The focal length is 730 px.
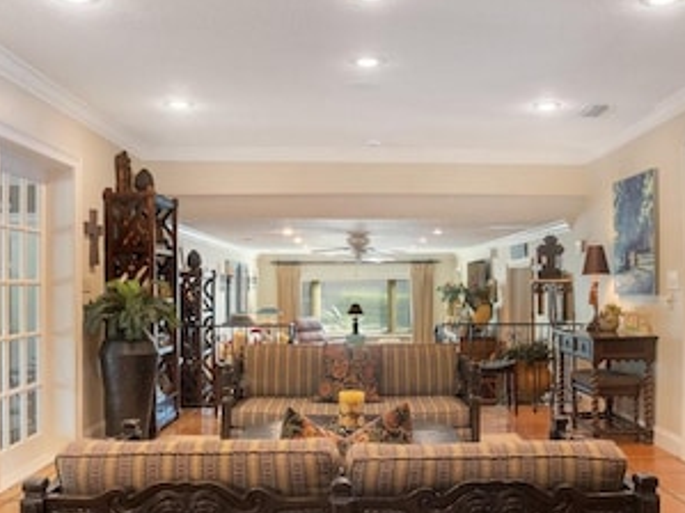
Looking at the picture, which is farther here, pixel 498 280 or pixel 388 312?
pixel 388 312

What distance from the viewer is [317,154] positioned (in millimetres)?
6583

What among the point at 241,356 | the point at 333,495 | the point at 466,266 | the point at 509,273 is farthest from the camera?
the point at 466,266

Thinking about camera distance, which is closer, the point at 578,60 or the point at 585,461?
the point at 585,461

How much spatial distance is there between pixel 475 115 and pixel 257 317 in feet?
34.6

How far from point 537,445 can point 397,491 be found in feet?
1.26

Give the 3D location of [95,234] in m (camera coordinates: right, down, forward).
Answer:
(-1.74, -0.15, 5.30)

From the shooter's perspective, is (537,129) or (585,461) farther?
(537,129)

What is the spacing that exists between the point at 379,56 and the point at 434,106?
1168 millimetres

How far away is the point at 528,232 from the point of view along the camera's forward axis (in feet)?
33.6

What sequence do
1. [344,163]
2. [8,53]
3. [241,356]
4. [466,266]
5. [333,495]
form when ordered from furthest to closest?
[466,266] → [344,163] → [241,356] → [8,53] → [333,495]

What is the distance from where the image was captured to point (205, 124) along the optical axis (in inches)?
226

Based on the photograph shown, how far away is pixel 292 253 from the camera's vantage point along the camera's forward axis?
15.7 m

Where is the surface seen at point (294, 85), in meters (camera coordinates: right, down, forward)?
(-0.29, -1.05, 4.58)

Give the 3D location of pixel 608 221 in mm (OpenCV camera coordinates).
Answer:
(2245, -294, 6050)

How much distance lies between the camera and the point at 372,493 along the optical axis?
5.89ft

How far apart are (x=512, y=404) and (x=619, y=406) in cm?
104

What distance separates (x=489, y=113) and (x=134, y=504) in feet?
13.4

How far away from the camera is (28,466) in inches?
182

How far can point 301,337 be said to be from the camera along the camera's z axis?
11.6 meters

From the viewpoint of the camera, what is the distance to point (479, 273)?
14160 mm

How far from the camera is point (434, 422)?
178 inches

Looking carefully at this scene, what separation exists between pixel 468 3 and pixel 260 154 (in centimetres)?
362
